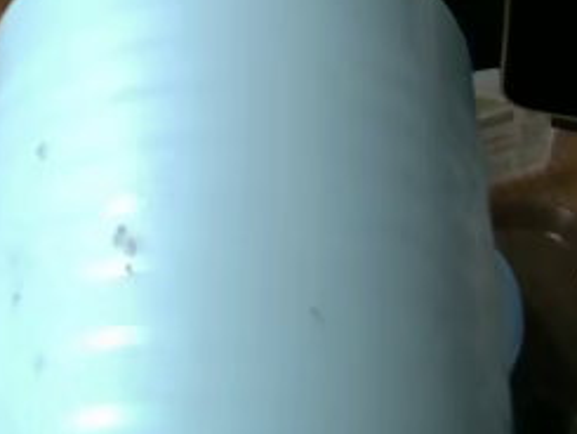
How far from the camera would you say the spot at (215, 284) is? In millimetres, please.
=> 69 mm.
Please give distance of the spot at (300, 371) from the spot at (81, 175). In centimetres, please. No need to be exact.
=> 3 cm.
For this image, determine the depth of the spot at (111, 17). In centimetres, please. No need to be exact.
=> 8 cm.
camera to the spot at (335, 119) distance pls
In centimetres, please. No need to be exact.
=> 8 cm.
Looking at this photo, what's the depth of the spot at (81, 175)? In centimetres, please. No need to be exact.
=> 8 cm.
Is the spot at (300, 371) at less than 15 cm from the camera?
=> Yes.
